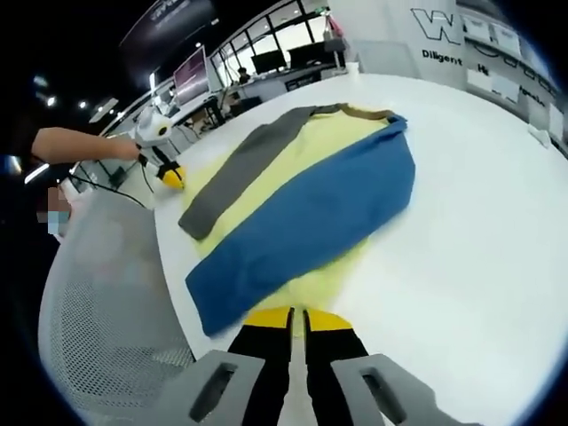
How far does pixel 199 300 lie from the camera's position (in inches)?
6.34

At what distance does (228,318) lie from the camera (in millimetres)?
141

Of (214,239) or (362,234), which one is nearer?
(362,234)

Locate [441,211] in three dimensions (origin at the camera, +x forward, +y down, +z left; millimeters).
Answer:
(152, -11, -153)

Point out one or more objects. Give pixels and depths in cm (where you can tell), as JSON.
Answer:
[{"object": "blue sleeve", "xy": [311, 222], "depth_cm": 17.3}, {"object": "grey sleeve", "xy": [240, 169], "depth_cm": 30.4}, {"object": "grey mesh chair", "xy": [98, 311]}]

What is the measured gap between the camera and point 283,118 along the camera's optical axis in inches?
13.62

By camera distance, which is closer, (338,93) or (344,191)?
(344,191)

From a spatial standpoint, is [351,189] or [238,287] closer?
[238,287]

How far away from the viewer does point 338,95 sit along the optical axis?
0.486m

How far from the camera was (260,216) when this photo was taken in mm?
202

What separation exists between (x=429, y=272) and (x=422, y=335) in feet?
0.174

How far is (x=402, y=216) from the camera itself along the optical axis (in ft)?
0.540

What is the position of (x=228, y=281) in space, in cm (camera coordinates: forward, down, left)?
(16.4, 5.7, 6.3)

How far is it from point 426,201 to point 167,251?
13.57 inches

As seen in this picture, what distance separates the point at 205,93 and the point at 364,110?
2.105ft

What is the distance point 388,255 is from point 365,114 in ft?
0.977

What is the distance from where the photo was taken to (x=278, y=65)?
217.5 centimetres

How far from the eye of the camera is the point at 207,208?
10.17 inches
